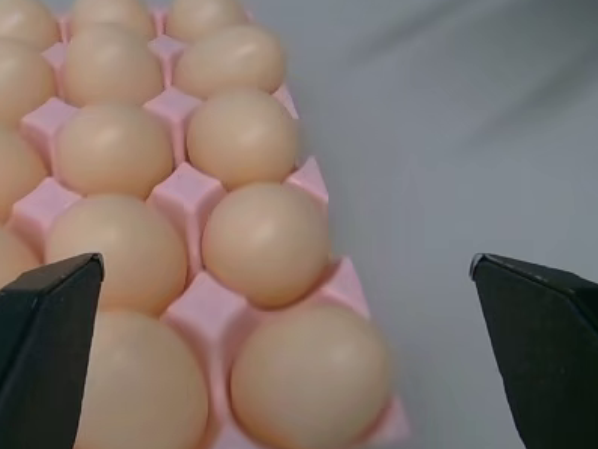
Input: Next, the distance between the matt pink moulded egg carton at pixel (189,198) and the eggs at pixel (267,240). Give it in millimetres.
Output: 38 millimetres
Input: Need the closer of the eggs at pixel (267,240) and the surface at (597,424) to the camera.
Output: the surface at (597,424)
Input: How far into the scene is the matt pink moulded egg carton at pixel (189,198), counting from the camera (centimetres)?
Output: 19.6 centimetres
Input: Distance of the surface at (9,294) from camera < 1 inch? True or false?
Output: false
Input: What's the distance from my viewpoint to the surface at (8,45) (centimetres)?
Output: 23.1 centimetres
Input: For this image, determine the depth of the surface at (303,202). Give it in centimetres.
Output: 19.1 centimetres
